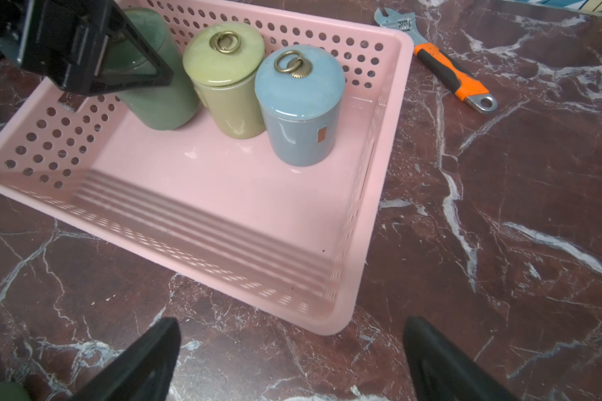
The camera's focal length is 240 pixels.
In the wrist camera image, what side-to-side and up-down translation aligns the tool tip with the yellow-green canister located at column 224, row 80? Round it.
In the plane at right angles to the fingers, the tool must move to align with the yellow-green canister located at column 224, row 80 by 2 inches to the left and 3 inches up.

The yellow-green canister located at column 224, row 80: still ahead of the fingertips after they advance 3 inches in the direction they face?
yes

